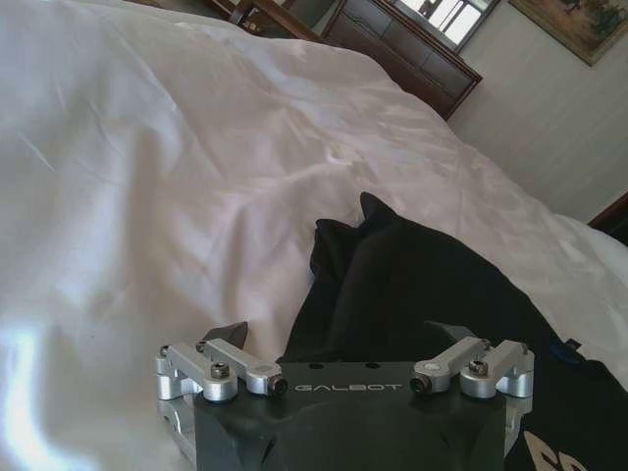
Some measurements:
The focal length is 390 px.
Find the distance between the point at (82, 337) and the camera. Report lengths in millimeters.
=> Estimated at 161mm.
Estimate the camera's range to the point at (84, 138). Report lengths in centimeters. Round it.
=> Estimated at 23cm.
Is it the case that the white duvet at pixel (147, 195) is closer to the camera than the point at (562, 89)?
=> Yes.
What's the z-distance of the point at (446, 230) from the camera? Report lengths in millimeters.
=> Around 519mm.
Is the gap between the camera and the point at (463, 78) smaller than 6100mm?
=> Yes.
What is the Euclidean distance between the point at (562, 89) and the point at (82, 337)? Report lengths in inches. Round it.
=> 141in
